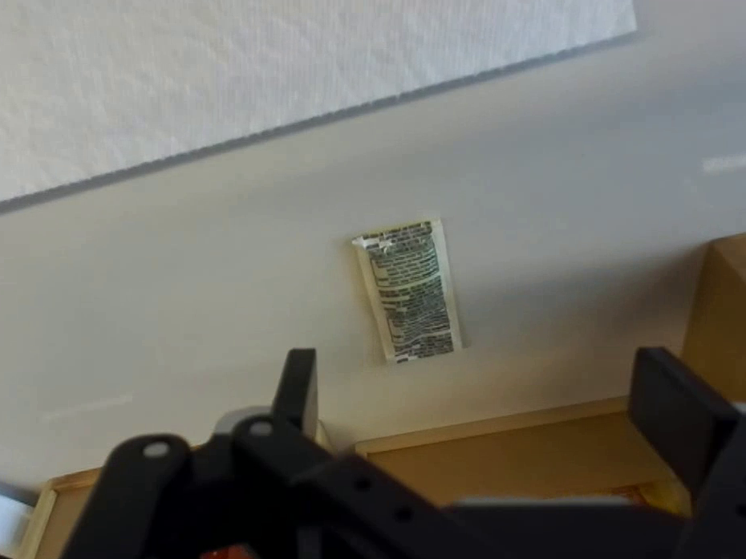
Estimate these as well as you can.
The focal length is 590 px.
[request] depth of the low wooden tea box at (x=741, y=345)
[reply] 24.3 centimeters
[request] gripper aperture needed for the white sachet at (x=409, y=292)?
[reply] 3.6 centimeters
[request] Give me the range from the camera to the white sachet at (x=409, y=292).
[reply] 25.8 centimeters
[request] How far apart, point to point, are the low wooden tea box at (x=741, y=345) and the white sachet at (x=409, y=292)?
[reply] 13.8 centimeters
